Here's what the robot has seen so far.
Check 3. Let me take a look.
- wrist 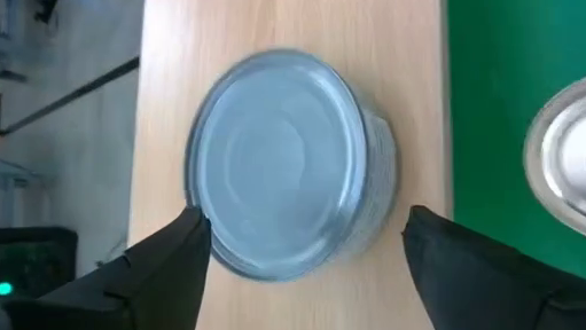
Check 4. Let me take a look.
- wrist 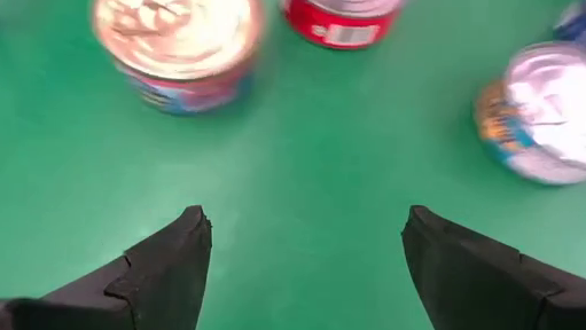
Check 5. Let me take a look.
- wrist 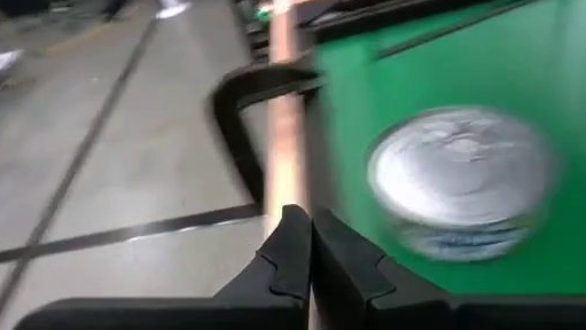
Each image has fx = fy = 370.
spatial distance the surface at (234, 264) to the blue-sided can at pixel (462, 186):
3.6 ft
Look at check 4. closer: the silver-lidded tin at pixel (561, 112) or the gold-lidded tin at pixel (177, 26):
The gold-lidded tin
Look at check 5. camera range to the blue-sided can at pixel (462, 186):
0.7 ft
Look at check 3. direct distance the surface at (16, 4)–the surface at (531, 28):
12.3 ft
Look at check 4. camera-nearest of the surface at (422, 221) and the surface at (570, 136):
The surface at (422, 221)
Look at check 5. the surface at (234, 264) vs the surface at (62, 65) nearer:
The surface at (234, 264)
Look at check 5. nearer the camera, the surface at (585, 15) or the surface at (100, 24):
The surface at (585, 15)
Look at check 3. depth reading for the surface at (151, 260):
0.2 ft
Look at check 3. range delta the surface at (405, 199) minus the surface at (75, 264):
-6.9 ft
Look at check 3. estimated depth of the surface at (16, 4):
9.4 ft
